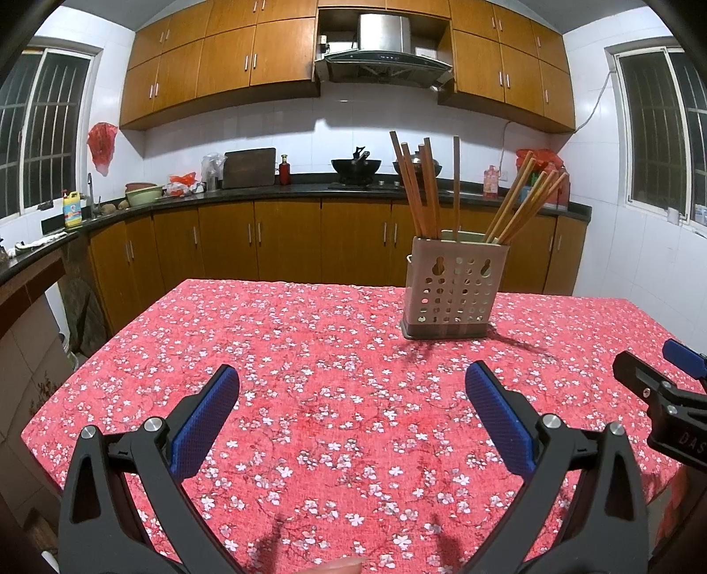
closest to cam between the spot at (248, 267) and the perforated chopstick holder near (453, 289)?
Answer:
The perforated chopstick holder near (453, 289)
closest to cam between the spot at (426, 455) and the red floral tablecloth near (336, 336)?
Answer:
The spot at (426, 455)
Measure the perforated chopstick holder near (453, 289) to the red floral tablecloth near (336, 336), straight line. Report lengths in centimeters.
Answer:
17.1 cm
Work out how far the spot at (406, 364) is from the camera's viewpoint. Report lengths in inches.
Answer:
12.6 in
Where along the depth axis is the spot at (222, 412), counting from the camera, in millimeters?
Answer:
89 mm
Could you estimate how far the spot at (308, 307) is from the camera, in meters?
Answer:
0.447 m
